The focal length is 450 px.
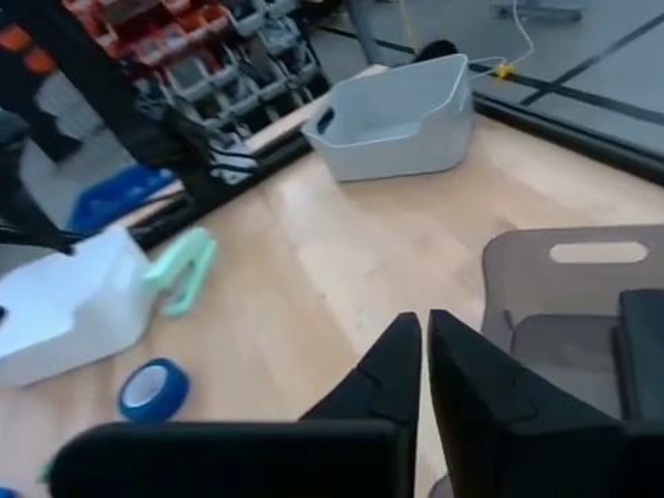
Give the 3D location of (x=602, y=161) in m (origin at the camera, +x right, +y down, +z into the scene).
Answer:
(0.264, -0.086, 0.412)

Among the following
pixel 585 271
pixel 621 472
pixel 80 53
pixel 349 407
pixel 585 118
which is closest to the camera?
pixel 621 472

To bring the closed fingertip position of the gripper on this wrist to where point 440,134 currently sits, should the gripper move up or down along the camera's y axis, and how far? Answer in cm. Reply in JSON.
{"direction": "up", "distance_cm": 14.6}

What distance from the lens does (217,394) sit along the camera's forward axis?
16.52 inches

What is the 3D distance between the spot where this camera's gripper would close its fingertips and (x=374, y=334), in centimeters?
28.7

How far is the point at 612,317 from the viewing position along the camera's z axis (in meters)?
0.299

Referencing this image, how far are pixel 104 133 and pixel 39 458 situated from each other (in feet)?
8.280

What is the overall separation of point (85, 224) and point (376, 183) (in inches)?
84.94

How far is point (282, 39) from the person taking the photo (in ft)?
6.947

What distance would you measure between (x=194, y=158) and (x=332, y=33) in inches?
139.76

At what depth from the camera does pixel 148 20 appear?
2.059 metres

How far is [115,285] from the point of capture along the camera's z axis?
20.69 inches

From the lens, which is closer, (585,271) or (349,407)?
(349,407)

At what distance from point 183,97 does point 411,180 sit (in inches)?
74.54

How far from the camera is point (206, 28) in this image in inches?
81.08

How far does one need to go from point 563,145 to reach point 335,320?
301 mm

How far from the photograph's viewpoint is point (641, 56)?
6.492 ft

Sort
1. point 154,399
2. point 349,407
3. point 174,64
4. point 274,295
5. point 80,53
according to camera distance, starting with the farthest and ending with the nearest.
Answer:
point 174,64 → point 80,53 → point 274,295 → point 154,399 → point 349,407

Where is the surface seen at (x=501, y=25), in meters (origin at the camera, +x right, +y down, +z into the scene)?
(1.125, -1.483, 2.868)

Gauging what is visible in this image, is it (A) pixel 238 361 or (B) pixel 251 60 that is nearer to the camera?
(A) pixel 238 361

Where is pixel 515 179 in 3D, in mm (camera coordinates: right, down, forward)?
(192, -73, 453)

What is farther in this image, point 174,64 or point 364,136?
point 174,64

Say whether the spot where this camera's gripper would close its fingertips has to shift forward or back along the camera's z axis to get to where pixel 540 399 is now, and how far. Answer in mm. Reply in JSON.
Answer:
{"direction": "back", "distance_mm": 47}

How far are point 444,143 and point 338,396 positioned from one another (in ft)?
1.542

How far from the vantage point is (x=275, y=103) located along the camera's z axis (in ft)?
7.326

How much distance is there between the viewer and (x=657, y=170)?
0.359 m

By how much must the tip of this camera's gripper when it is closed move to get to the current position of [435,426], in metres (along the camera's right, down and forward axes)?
(0.050, 0.105, 0.198)
